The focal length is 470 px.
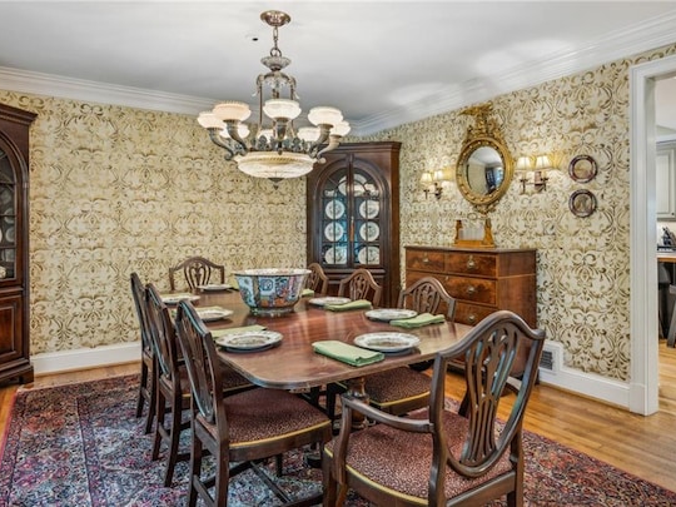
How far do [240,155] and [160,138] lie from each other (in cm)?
220

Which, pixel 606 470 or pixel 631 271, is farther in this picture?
pixel 631 271

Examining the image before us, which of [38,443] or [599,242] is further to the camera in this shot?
[599,242]

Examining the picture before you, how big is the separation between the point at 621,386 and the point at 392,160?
3117 mm

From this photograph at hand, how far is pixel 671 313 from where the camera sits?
4989 millimetres

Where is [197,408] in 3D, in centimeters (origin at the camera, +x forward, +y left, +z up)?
(210, 62, -68)

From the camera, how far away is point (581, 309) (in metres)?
3.45

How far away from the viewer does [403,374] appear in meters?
2.44

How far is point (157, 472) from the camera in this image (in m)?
2.43

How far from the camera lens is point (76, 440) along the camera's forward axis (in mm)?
2811

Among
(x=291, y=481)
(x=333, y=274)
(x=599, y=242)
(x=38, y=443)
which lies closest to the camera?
(x=291, y=481)

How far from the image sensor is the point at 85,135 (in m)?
4.42

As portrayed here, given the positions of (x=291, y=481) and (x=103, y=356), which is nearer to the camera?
(x=291, y=481)

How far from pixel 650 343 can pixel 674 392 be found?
71cm

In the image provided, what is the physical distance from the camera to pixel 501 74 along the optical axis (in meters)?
3.93

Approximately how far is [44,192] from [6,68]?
3.37 feet

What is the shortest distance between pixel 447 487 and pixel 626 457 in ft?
5.36

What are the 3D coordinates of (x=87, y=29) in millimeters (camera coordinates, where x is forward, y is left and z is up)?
(3205, 1660, 1487)

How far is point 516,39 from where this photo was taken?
323cm

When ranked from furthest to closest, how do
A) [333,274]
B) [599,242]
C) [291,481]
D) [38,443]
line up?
1. [333,274]
2. [599,242]
3. [38,443]
4. [291,481]

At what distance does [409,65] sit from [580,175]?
5.21ft

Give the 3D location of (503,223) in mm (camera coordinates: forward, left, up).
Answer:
(4085, -1463, 265)

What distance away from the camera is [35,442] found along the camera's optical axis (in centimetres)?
278
